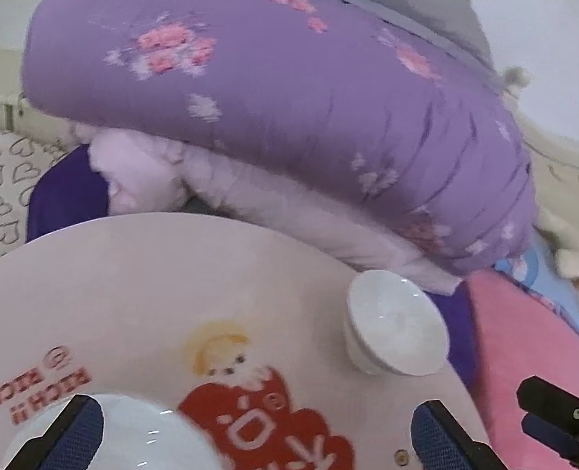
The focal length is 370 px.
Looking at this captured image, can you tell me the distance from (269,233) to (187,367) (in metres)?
0.198

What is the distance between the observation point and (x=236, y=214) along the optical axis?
0.694m

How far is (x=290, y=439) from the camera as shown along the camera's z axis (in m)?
0.262

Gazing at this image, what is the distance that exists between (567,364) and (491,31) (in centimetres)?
97.2

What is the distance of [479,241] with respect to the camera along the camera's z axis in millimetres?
576

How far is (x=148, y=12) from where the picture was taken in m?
0.469

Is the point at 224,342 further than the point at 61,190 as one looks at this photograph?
No

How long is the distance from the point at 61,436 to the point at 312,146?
0.494 m

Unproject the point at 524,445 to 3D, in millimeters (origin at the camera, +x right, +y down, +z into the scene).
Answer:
(463, 368, 532)

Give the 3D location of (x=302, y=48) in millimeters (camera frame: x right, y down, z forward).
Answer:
(24, -271, 500)

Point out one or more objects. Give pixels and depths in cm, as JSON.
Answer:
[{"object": "big purple flowered quilt", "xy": [284, 82], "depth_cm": 49.2}]

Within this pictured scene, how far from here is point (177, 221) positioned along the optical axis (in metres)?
0.389

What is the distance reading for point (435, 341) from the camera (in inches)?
13.12

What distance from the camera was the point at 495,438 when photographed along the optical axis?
1.728 ft

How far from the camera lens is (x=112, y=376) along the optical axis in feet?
0.798

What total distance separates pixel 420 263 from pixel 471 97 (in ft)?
1.077

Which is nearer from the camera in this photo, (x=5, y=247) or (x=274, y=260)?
(x=274, y=260)

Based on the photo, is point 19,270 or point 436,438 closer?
point 436,438
